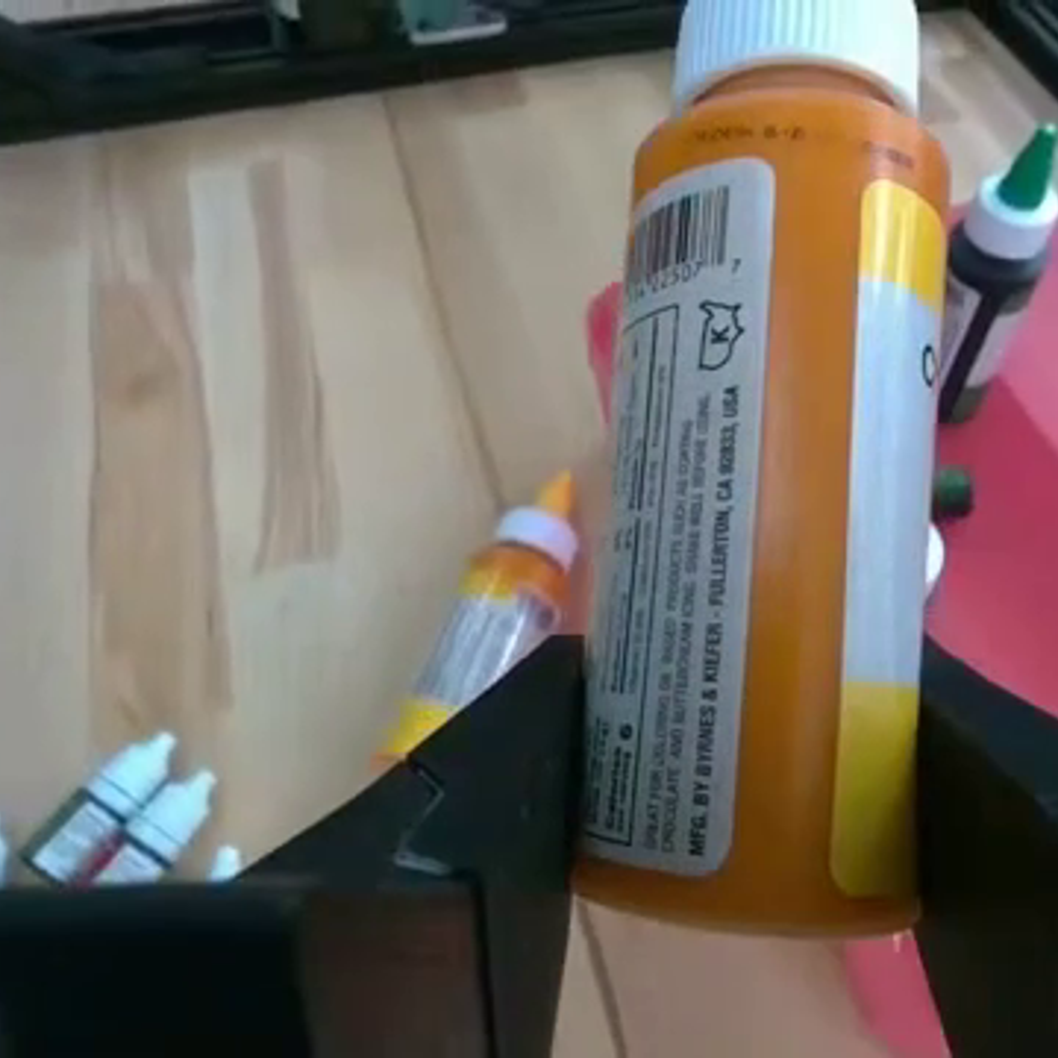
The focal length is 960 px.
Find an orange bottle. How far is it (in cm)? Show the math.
Position in the image: (762, 501)
Endpoints: (611, 455), (931, 473)
Apparent size = √((931 - 611)² + (473 - 455)²) = 321 px
Real size ≈ 3.0 cm
Distance = focal length × real size / apparent size = 960 × 3.0 / 321 = 9.0 cm
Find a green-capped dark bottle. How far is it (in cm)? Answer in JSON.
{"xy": [997, 248], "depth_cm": 31.3}
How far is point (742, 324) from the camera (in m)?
0.086
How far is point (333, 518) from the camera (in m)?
0.345
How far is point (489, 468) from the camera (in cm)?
36.0
